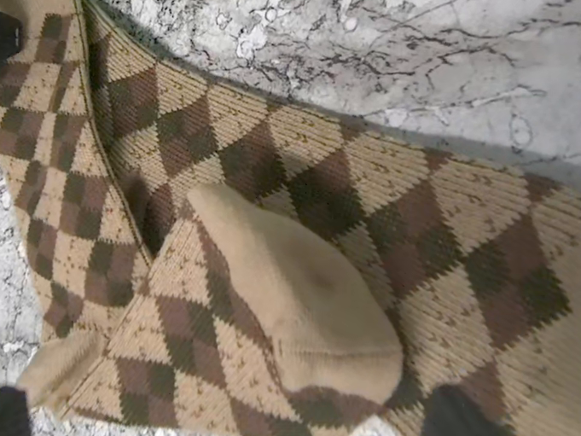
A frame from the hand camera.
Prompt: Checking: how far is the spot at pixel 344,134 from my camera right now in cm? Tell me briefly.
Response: Relative to the camera, the spot at pixel 344,134 sits at a depth of 19.4 cm.

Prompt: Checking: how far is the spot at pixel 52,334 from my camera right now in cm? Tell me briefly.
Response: Relative to the camera, the spot at pixel 52,334 sits at a depth of 25.6 cm.

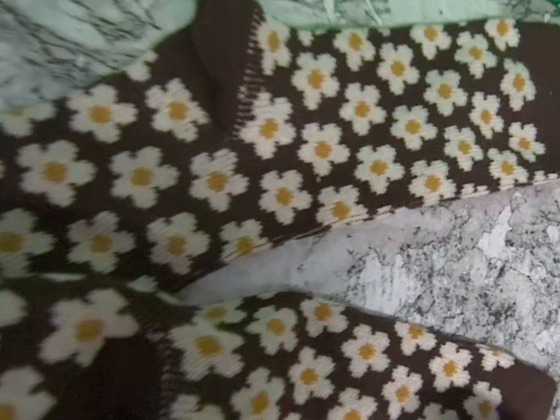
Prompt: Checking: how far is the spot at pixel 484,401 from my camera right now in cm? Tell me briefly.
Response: Relative to the camera, the spot at pixel 484,401 sits at a depth of 15.5 cm.

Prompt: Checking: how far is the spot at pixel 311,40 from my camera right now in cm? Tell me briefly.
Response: Relative to the camera, the spot at pixel 311,40 sits at a depth of 17.1 cm.

